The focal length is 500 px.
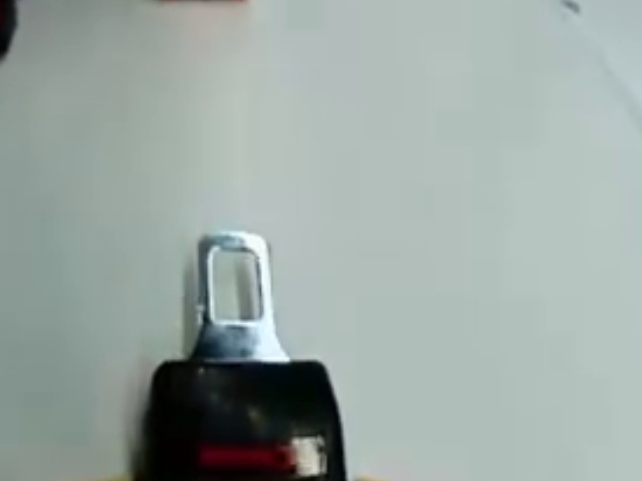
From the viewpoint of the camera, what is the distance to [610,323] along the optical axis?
208mm

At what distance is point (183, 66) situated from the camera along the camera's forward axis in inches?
7.96

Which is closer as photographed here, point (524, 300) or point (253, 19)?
point (524, 300)

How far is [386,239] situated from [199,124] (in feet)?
0.28

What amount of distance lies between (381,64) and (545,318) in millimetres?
144

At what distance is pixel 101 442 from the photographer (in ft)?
0.40

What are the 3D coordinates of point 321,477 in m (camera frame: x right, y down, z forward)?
(0.002, 0.056, 0.109)

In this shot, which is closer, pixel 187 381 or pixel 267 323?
pixel 187 381

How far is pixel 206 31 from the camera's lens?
21.9 centimetres

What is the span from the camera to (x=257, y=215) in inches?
6.85

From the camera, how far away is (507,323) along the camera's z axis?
18.6cm

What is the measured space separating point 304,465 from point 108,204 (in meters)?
0.11

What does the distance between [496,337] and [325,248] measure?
75 mm

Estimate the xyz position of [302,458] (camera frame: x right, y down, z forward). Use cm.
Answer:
(-0.3, 5.2, 11.0)

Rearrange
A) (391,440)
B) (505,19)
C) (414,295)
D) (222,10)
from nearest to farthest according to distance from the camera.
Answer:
1. (391,440)
2. (414,295)
3. (222,10)
4. (505,19)

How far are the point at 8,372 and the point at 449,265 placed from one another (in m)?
0.16

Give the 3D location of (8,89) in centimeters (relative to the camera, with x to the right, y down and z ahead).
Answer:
(-12.7, -6.6, 17.0)

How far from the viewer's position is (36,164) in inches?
6.20

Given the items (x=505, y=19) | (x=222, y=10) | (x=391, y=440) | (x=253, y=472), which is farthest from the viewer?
(x=505, y=19)

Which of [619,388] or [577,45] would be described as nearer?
[619,388]

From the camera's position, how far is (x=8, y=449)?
0.363 ft

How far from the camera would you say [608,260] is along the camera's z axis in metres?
0.23

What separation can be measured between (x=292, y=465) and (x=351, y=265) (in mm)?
82
